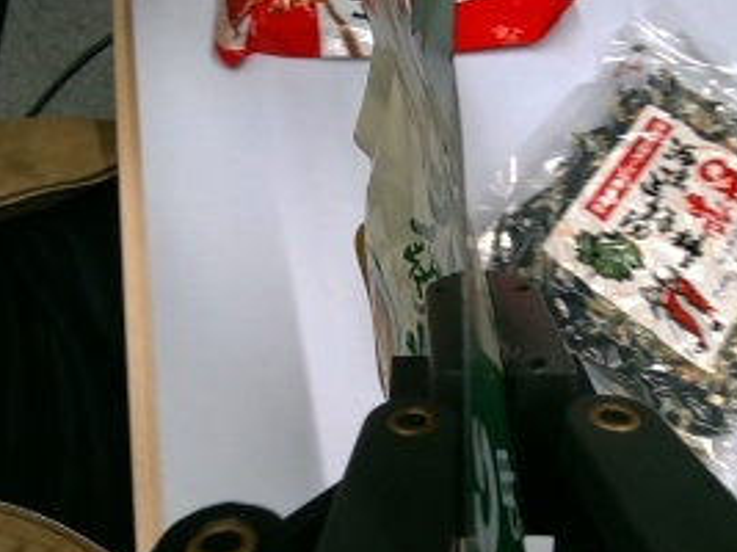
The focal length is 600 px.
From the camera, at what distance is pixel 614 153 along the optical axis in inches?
12.05

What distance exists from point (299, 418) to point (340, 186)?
12.1 centimetres

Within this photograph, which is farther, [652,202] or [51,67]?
[51,67]

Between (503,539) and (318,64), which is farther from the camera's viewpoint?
(318,64)

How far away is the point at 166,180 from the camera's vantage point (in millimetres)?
321

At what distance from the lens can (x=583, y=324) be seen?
10.96 inches

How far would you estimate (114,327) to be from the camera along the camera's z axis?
0.365 metres

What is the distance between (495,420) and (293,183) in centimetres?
26.0

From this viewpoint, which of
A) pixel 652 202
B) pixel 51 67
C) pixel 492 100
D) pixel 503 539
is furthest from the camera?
pixel 51 67

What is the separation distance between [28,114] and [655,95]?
43.07 inches

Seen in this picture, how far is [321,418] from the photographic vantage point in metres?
0.277

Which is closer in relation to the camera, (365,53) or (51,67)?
(365,53)

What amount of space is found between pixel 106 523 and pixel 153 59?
9.77 inches

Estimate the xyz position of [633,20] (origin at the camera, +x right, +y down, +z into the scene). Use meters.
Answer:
(0.166, -0.160, 0.361)

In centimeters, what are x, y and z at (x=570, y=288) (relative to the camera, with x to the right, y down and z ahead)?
(9.8, 0.6, 28.3)

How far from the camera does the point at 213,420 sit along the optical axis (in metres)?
0.278

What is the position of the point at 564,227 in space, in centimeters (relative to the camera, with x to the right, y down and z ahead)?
(9.8, -2.4, 29.2)

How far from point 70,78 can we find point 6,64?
0.114 meters

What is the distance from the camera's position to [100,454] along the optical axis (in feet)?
1.083

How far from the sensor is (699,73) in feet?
1.102

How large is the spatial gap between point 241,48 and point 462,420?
31.5 cm

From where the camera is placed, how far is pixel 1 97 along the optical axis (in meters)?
1.118

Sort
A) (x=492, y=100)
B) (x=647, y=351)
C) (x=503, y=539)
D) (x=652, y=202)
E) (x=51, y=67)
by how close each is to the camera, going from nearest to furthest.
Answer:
(x=503, y=539) → (x=647, y=351) → (x=652, y=202) → (x=492, y=100) → (x=51, y=67)
